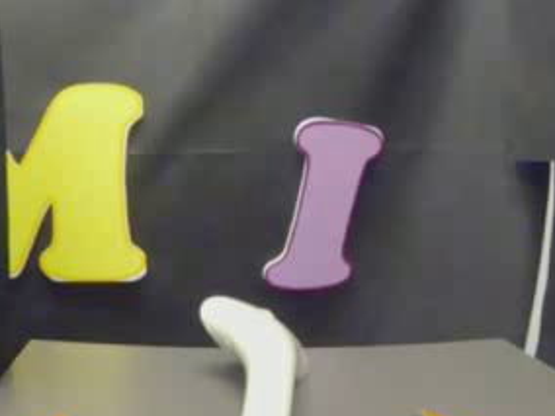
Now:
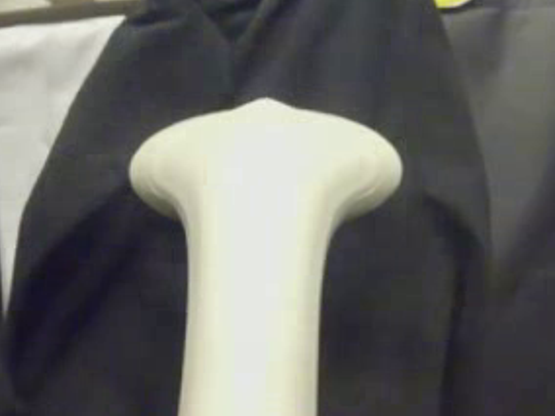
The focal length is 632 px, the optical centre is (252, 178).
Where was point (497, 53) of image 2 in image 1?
out of view
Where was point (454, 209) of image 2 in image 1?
out of view
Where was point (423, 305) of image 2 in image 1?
out of view
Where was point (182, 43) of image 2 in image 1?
out of view
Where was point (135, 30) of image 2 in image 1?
out of view
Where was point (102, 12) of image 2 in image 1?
out of view
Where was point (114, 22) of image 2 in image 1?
out of view
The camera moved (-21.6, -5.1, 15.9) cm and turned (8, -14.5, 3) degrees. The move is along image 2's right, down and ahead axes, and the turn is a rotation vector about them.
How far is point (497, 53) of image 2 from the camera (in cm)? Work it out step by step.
In image 1: out of view, so can't triangulate
Depth ~ 76.1 cm
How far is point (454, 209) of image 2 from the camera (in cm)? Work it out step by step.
In image 1: out of view, so can't triangulate
Depth ~ 28.5 cm
